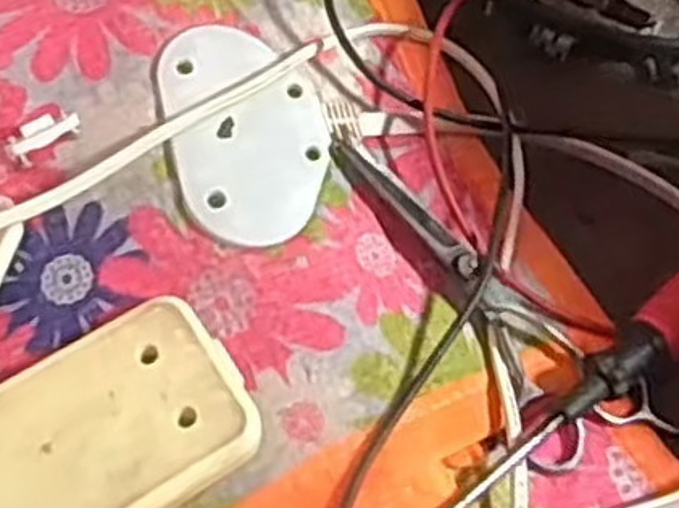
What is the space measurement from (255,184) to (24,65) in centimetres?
9.3

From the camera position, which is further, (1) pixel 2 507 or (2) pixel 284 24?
(2) pixel 284 24

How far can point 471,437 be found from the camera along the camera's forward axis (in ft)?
1.095

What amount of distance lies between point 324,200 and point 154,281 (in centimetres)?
6.4

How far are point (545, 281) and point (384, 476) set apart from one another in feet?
0.329

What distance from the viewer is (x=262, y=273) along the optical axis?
1.100 ft

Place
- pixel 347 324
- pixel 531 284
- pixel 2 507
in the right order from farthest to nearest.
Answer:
pixel 531 284, pixel 347 324, pixel 2 507

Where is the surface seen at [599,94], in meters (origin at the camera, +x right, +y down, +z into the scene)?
(0.111, -0.068, 0.435)

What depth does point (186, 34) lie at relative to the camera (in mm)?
360

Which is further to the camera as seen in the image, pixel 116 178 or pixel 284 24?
pixel 284 24

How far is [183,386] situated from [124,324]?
0.026 meters

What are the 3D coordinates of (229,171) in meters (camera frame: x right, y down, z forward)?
(-0.036, -0.027, 0.342)

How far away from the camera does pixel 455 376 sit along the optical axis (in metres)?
0.343

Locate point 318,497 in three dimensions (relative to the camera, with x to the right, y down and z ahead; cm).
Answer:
(-0.6, 7.1, 31.0)

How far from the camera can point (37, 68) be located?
14.09 inches

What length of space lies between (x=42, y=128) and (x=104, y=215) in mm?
36

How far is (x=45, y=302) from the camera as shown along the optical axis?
13.02 inches

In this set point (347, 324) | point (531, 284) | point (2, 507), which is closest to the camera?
point (2, 507)

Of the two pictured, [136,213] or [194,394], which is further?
[136,213]

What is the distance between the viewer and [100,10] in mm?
365

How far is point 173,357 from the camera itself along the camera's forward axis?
1.024 ft

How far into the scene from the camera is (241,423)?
30.4cm

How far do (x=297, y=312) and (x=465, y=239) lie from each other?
6.8cm
